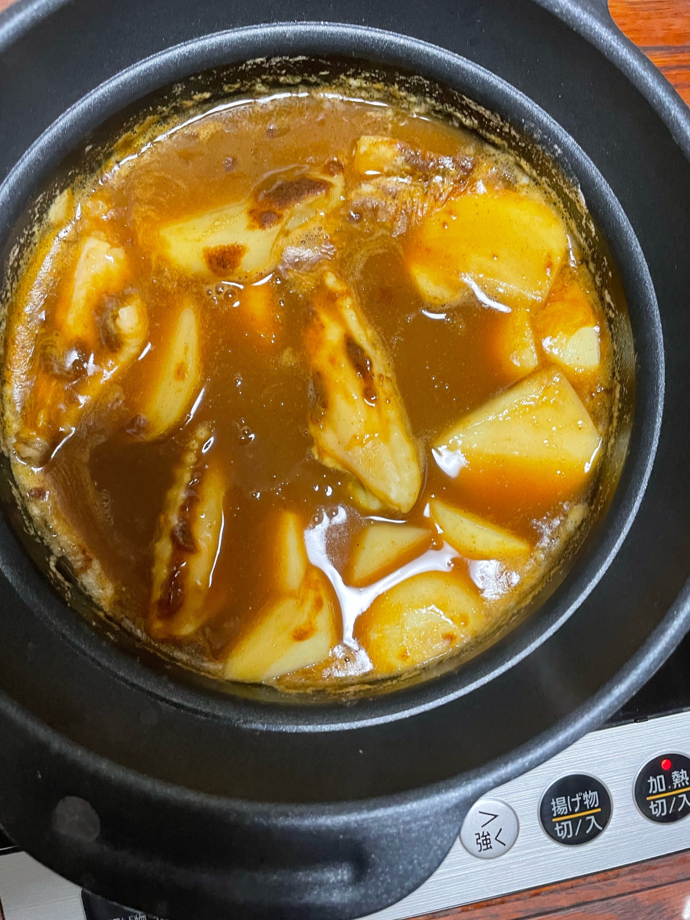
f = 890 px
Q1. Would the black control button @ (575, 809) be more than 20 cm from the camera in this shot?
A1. yes

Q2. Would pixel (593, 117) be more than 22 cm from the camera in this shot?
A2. yes

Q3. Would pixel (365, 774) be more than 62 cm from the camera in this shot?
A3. no

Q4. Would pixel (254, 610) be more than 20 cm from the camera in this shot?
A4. yes

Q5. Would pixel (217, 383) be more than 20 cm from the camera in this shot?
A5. yes

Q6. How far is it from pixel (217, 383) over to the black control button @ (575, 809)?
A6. approximately 0.186 m

